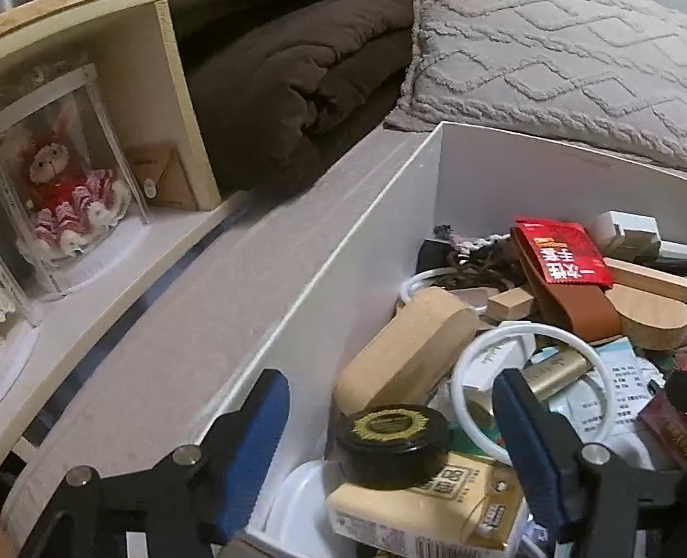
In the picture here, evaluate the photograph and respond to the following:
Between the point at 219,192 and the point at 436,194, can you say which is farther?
the point at 219,192

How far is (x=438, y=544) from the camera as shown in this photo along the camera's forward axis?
0.372 feet

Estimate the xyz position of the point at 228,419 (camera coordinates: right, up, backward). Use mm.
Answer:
(-29, -35, -92)

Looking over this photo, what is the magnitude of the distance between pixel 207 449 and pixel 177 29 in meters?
0.649

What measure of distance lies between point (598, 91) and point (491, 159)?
0.427 metres

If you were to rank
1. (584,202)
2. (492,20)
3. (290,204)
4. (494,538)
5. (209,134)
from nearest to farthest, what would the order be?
1. (494,538)
2. (584,202)
3. (209,134)
4. (290,204)
5. (492,20)

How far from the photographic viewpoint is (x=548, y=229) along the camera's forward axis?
25.1 centimetres

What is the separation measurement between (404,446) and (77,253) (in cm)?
40.7

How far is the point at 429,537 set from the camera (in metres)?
0.115

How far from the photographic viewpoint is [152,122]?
0.381 meters

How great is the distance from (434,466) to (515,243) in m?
0.177

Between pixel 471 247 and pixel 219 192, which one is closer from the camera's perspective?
pixel 471 247

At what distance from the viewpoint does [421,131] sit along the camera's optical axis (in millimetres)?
616

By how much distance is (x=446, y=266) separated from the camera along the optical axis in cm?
29.8

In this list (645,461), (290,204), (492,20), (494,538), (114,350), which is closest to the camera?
(494,538)

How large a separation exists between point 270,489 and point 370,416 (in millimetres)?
56

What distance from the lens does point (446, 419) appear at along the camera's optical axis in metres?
0.155

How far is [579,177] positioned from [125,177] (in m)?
0.466

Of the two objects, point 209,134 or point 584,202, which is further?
point 209,134

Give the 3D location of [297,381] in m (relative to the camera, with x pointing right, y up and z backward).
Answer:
(-0.019, -0.041, -0.154)

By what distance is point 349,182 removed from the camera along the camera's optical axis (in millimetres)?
499

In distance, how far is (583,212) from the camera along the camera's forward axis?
281mm

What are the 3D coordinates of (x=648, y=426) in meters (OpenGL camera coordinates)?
(0.140, -0.071, -0.135)
